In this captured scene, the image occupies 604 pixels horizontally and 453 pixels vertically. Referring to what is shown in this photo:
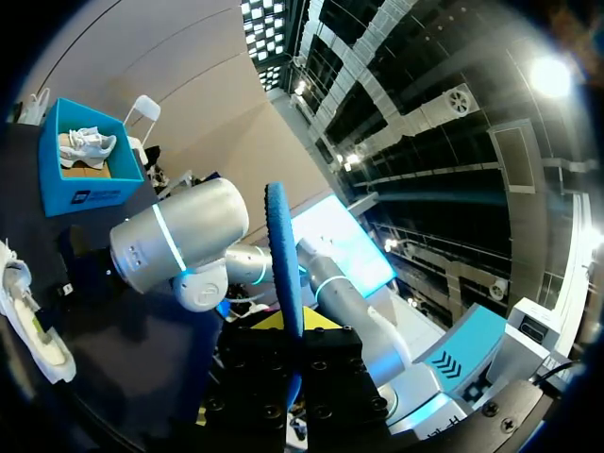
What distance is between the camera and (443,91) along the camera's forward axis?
2.545 m

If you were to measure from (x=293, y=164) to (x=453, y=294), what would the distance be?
23.322 ft

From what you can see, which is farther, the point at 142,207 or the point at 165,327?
the point at 142,207

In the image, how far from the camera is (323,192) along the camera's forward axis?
224.6 cm

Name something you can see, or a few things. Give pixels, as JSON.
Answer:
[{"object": "insole", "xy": [283, 254]}]

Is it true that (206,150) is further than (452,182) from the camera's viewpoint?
No

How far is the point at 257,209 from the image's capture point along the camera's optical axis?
218.8 centimetres

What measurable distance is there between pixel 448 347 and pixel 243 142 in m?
3.226

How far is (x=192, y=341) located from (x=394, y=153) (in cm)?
626.0

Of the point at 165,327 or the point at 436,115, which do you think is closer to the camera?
the point at 165,327

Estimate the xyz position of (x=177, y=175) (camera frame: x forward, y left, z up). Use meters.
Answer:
(2.120, 1.548, 0.709)

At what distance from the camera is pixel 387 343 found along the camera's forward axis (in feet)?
0.845

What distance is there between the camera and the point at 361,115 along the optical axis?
5.091 meters

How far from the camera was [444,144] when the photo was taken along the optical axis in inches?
137.55

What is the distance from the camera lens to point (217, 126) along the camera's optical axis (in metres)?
2.137

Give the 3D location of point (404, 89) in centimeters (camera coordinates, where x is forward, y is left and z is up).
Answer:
(335.2, -246.3, 335.3)

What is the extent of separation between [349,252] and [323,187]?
0.893 meters

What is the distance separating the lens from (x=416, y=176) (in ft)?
16.175
